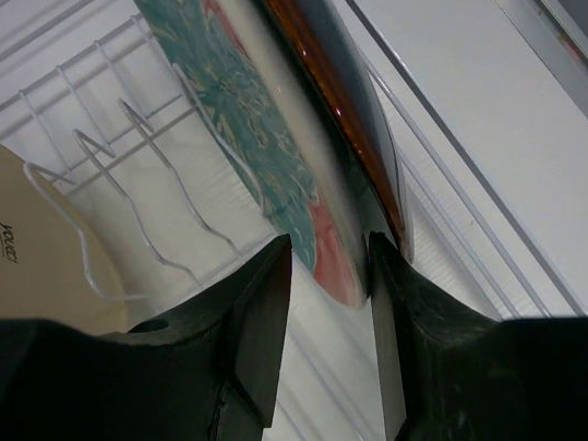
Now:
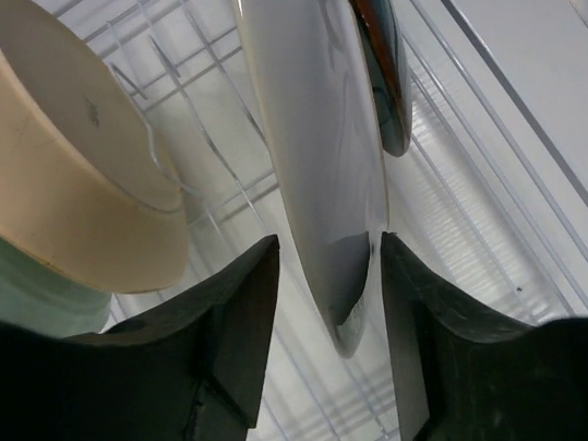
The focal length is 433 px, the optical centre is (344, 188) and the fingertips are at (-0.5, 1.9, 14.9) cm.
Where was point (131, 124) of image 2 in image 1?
[59, 230]
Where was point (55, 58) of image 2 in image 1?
out of view
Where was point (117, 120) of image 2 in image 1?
[40, 234]
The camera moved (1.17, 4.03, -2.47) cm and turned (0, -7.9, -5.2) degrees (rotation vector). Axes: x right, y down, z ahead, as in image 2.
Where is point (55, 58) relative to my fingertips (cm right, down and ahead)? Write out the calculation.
Match in image 1: out of view, so can't triangulate
Depth ≈ 20.8 cm
Right of the camera ≈ -14.1 cm
Down from the camera ≈ -6.4 cm
From the fingertips = (right, down, depth) − fingertips = (-14.1, -6.4, 20.8) − (-0.5, 1.9, 14.9) = (-13.6, -8.3, 5.9) cm
Between the fingers? no
